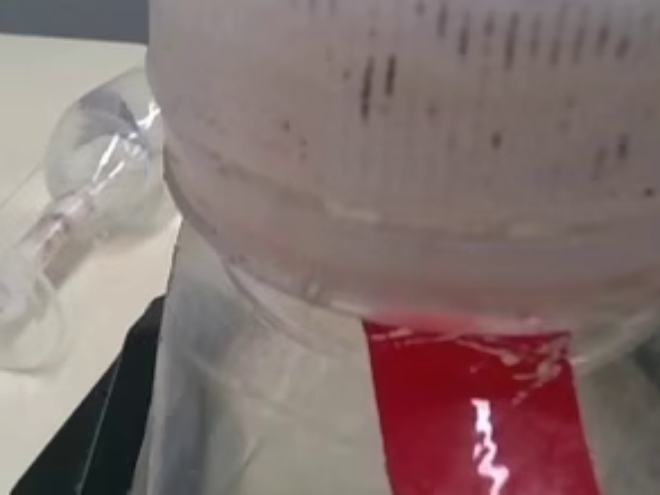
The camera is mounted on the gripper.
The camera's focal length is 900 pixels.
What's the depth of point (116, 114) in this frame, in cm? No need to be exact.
approx. 41 centimetres
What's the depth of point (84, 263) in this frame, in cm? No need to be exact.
approx. 40 centimetres
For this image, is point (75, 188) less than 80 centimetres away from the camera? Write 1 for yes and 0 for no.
1
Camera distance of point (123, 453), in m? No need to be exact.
approx. 0.07 metres
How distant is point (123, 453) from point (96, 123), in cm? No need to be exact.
approx. 36 centimetres
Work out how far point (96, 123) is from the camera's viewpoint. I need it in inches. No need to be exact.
approx. 16 inches
